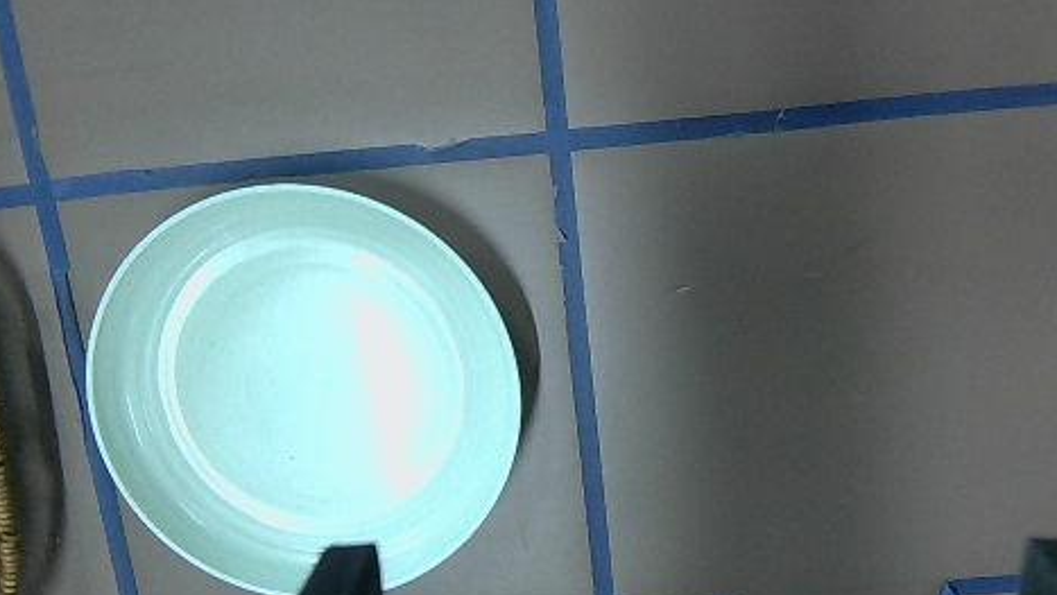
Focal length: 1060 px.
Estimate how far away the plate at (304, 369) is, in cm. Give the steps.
Real size ≈ 19.7 cm
Edges: (88, 408), (517, 369)
Apparent size = √((517 - 88)² + (408 - 369)²) = 431 px
Distance from the camera = focal length × real size / apparent size = 1060 × 19.7 / 431 = 48.5 cm
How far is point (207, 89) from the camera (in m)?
0.47
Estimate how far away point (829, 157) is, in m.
0.47
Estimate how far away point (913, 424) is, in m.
0.50
